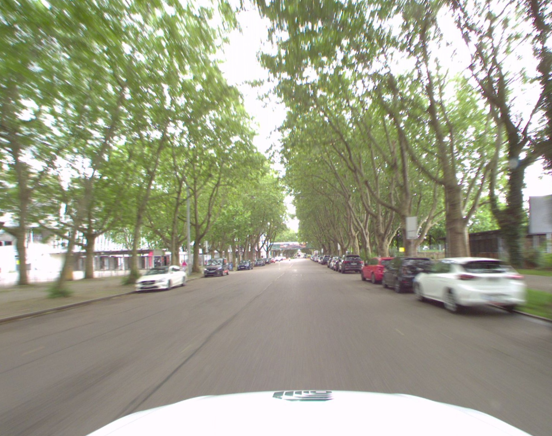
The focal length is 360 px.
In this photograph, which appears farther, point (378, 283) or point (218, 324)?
point (378, 283)

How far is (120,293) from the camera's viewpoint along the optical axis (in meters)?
19.3

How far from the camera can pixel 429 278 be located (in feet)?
34.8

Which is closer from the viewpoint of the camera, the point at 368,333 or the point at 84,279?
the point at 368,333

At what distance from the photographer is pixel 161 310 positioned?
11.5 metres

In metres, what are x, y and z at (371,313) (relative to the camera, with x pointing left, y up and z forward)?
(-2.49, -2.44, 8.99)

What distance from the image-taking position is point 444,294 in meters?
9.48

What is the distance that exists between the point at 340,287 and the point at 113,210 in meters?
26.0

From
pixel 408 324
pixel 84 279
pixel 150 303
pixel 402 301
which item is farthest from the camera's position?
pixel 84 279

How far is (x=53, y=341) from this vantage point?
757cm

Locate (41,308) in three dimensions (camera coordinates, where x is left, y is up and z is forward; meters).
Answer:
(8.75, -3.40, 13.88)

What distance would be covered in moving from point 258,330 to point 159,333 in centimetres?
214

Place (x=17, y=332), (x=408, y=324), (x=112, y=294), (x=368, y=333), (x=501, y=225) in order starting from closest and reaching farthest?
(x=368, y=333), (x=408, y=324), (x=17, y=332), (x=112, y=294), (x=501, y=225)

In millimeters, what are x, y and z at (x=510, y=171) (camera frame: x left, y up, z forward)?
(-15358, 2993, 23138)

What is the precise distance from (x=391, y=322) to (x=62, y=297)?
15629 mm

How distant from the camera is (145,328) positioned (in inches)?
330

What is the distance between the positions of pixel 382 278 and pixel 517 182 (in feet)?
42.0

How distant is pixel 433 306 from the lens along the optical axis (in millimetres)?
9983

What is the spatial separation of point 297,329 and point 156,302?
8.86m

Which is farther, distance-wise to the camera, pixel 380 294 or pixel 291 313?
pixel 380 294

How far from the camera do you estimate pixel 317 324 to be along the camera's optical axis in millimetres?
7803

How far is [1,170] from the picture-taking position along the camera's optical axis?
108 feet

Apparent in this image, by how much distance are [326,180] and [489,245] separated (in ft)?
66.8
